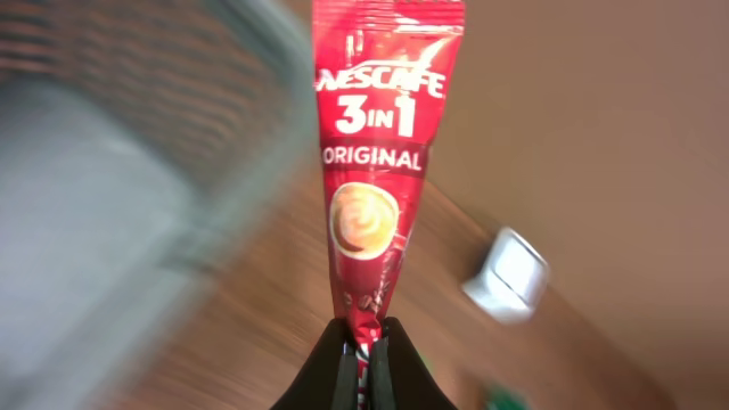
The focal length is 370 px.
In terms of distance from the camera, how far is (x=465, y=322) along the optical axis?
0.62 m

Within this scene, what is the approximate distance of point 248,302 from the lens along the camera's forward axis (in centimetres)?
44.9

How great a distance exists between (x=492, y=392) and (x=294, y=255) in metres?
0.40

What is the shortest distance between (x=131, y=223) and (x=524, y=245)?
0.58 metres

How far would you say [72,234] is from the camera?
1.240ft

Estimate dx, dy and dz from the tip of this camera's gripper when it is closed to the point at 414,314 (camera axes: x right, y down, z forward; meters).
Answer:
(0.075, 0.134, 0.476)

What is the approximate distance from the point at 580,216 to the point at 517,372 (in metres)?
0.29

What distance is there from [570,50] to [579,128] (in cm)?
11.5

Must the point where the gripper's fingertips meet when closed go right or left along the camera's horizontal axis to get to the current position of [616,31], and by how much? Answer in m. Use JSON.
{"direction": "right", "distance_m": 0.279}

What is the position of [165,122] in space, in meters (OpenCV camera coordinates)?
(-0.257, -0.108, 0.471)

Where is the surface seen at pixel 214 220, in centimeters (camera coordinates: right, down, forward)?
(-18.9, 1.7, 46.1)

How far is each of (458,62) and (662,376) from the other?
2.956 ft

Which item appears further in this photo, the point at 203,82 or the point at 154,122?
the point at 203,82

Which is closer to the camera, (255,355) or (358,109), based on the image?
(358,109)

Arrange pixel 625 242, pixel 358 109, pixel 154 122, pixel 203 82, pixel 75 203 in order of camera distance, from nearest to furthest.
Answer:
1. pixel 358 109
2. pixel 75 203
3. pixel 154 122
4. pixel 203 82
5. pixel 625 242

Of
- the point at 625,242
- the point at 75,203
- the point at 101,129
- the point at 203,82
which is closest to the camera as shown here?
the point at 75,203

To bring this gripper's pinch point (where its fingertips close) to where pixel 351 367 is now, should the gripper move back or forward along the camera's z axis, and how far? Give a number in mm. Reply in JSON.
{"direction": "back", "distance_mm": 19}

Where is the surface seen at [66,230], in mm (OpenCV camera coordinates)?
(-309, 25, 377)

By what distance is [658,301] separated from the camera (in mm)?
686

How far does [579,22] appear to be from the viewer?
415mm

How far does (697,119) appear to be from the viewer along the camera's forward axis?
1.433 feet

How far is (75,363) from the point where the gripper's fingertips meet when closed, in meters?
0.39

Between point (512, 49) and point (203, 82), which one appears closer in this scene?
point (512, 49)

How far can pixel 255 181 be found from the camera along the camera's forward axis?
50.8 cm

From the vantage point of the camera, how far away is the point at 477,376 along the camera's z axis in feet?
1.95

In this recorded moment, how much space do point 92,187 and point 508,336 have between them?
0.67m

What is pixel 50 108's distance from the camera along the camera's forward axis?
40.6cm
